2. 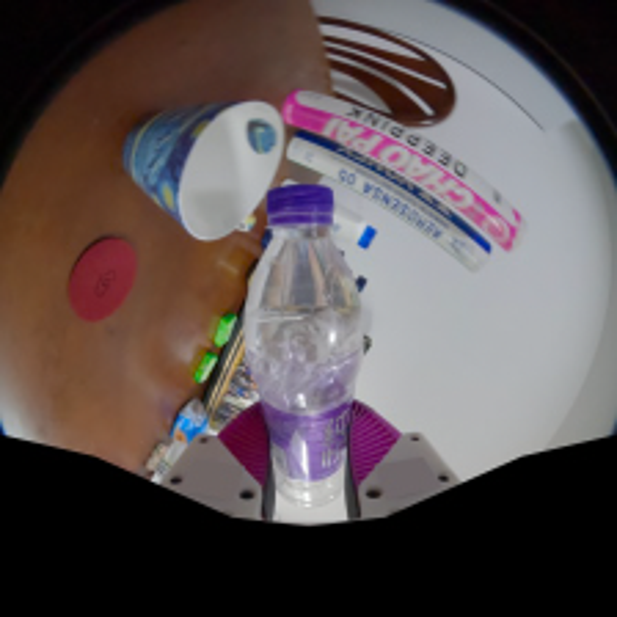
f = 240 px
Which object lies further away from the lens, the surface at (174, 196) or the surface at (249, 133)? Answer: the surface at (249, 133)
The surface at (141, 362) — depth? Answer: 29 centimeters
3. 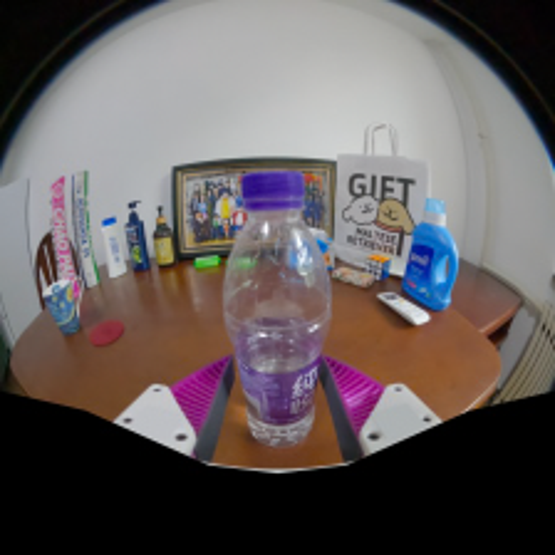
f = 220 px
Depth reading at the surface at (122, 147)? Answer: 58 centimeters
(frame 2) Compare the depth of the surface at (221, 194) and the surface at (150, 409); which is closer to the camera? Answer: the surface at (221, 194)
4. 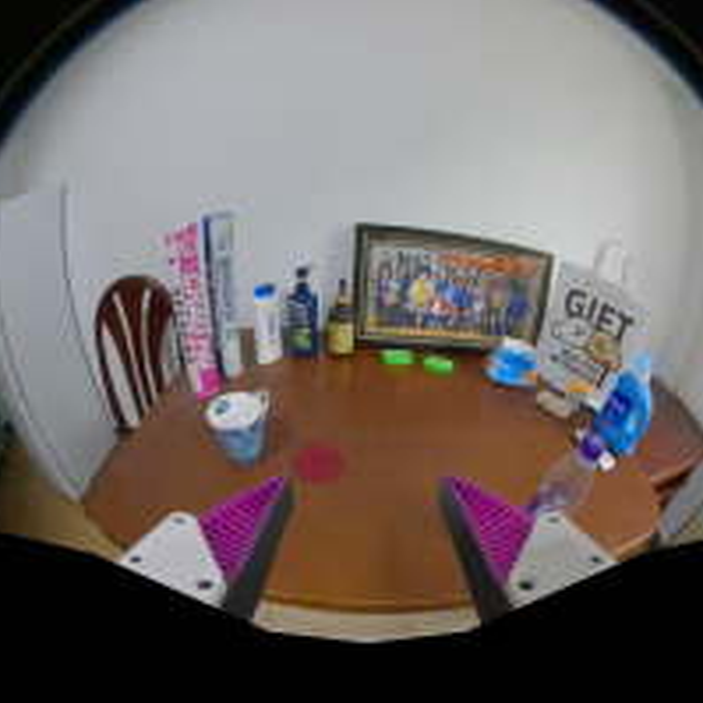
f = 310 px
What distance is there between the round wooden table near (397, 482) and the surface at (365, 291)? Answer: 53 centimeters
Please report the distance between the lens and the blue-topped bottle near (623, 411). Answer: 49 centimeters
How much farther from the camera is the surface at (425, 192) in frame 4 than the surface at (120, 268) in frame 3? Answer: 18 centimeters
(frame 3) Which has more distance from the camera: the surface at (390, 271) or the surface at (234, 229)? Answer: the surface at (234, 229)
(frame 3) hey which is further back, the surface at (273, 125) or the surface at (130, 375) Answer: the surface at (273, 125)
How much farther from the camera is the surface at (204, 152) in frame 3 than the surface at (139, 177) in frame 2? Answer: 57 centimeters
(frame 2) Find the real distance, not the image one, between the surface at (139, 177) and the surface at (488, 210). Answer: 36 centimeters
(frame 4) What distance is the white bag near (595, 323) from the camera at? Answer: 61 centimeters
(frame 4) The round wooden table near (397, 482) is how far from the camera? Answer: 48 centimeters
